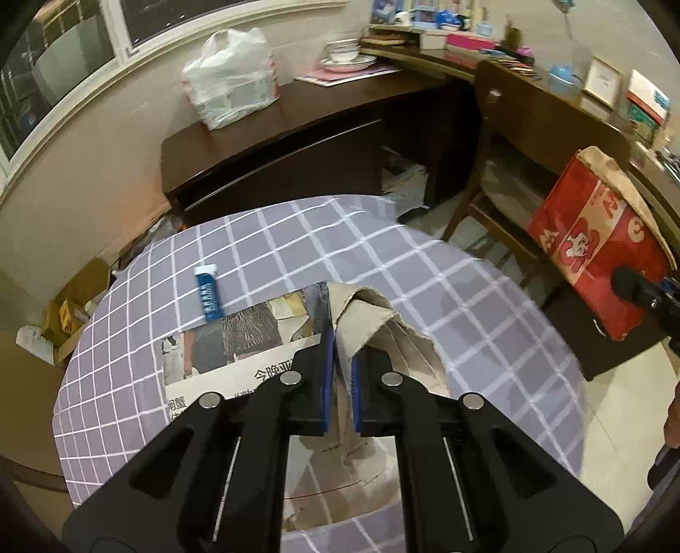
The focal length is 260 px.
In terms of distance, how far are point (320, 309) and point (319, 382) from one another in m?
0.050

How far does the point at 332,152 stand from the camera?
62.8 centimetres

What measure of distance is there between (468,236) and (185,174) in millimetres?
1126

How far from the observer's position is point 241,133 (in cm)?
55.7

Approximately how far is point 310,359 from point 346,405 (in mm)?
39

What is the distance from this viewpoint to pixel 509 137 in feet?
1.633

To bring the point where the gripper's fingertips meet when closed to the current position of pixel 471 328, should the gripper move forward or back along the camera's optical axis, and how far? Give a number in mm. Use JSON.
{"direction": "forward", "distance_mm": 53}

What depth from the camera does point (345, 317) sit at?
10.9cm

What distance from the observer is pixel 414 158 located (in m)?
1.064

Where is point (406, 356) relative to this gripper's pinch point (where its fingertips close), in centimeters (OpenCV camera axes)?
(3.6, 1.7, 0.6)

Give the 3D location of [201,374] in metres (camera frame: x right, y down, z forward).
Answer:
(-0.077, 0.062, 0.120)

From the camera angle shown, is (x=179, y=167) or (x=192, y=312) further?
(x=179, y=167)

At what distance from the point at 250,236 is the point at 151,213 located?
86.5 centimetres

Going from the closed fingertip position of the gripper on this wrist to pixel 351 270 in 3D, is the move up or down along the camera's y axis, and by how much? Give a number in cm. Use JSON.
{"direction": "up", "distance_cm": 2.8}

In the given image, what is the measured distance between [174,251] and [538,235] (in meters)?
0.354

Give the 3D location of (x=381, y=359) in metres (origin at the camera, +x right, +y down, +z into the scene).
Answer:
(0.014, 0.034, 0.087)

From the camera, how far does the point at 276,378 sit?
0.249 ft

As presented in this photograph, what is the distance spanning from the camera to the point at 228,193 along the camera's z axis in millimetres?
535

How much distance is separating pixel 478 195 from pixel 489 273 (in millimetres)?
694

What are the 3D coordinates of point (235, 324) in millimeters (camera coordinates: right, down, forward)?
(-60, 35, 137)

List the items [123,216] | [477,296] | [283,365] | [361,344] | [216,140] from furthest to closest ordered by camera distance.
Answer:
[123,216] → [216,140] → [477,296] → [283,365] → [361,344]

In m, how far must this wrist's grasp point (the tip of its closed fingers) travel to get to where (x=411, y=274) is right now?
0.109

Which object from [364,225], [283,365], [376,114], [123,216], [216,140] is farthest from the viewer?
[123,216]

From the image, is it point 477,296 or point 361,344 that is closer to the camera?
point 361,344

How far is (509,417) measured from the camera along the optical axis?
0.454 ft

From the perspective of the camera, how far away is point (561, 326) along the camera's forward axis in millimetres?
726
